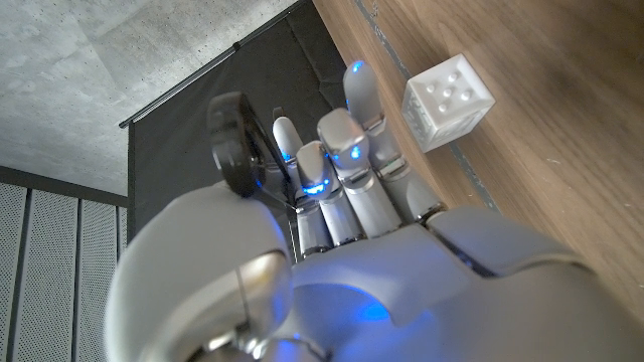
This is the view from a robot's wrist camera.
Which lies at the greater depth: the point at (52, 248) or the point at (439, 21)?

the point at (52, 248)

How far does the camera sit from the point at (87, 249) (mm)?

about 1217 mm

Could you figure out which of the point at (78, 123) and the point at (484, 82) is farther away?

the point at (78, 123)

